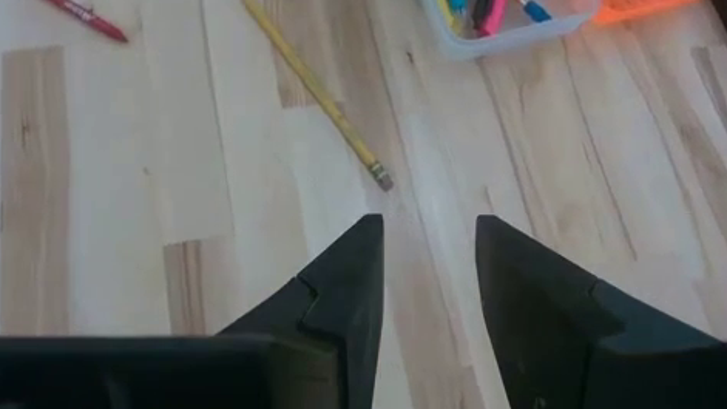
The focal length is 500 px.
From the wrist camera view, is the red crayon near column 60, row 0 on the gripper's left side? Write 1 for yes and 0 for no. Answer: 1
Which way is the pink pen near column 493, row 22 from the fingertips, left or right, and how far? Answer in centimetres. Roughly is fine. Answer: It comes to 7 cm to the right.
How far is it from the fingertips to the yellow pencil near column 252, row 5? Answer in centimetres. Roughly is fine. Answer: roughly 32 cm
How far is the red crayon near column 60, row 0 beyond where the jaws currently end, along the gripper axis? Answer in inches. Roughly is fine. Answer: About 11 in along the axis.
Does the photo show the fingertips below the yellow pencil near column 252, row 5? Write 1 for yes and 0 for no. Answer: 1.
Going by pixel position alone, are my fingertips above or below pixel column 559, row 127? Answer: In the 2D image, the fingertips are below pixel column 559, row 127.
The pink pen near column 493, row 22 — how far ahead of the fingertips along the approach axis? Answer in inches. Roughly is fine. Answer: I'd say 12 in.
